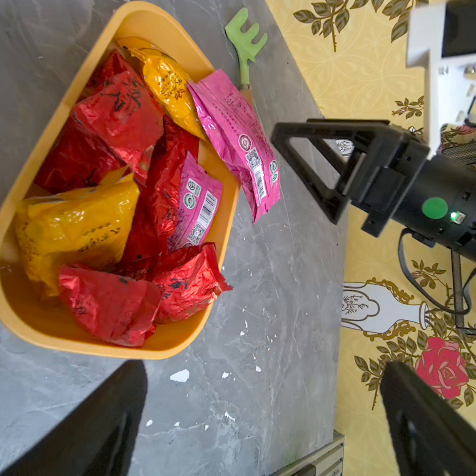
To push the red bag at column 111, row 303 off the nearer of the photo's left and right edges, which side of it do I poke, right or left?
Answer:
right
To push the red bag at column 111, row 303 off the farther of the photo's left and right edges, which side of it do I poke, right or left?
Answer:
left
